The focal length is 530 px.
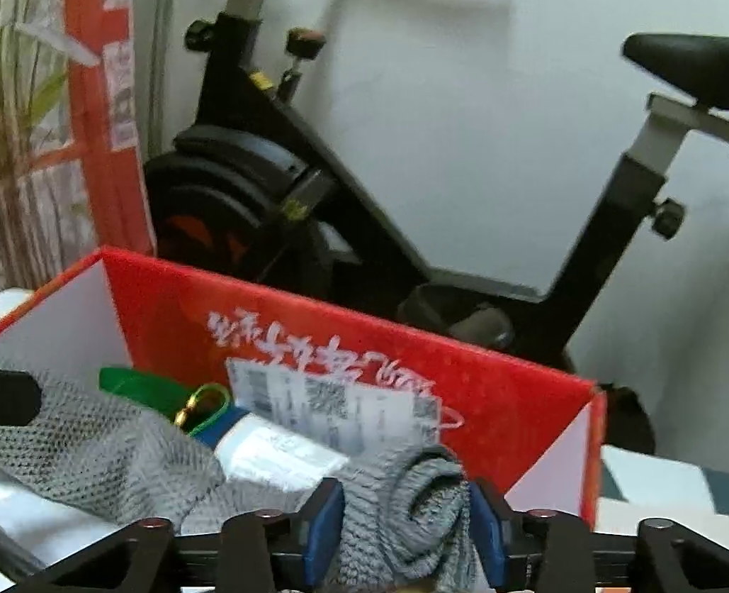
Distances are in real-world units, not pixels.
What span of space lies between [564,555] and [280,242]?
29.17 inches

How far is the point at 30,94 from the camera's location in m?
0.482

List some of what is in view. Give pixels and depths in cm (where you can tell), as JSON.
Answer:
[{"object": "cloth", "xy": [417, 522]}, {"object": "labelled white packet", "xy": [275, 447], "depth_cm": 27.7}, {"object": "black exercise bike", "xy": [346, 203], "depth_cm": 76.2}]

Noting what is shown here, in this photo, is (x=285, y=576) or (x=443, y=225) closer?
(x=285, y=576)

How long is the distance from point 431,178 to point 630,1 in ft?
1.637

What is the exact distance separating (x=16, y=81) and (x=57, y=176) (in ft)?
0.450

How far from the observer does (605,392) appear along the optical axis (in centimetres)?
99.4

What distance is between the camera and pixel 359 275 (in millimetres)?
810

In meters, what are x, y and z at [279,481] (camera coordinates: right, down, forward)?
(-0.045, 0.094, 0.257)

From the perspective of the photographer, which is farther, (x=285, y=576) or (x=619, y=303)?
(x=619, y=303)

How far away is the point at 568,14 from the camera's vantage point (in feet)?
2.468

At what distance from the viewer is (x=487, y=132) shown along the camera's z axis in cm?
90.2

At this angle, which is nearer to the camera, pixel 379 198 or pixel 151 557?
pixel 151 557

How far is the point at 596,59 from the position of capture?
768mm

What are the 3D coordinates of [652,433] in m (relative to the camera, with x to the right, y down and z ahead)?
(0.583, 0.265, 0.933)

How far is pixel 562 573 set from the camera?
2.67 inches

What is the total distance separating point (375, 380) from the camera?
0.270 metres

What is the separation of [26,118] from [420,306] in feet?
1.651
